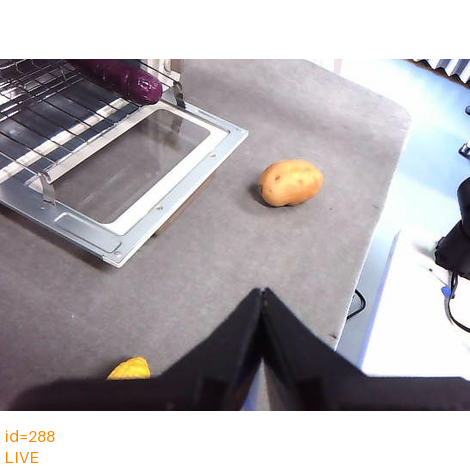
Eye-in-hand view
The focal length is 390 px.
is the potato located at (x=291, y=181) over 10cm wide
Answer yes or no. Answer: No
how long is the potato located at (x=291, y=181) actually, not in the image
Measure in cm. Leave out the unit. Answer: 9.0
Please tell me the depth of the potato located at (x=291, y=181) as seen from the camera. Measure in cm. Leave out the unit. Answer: 52.0
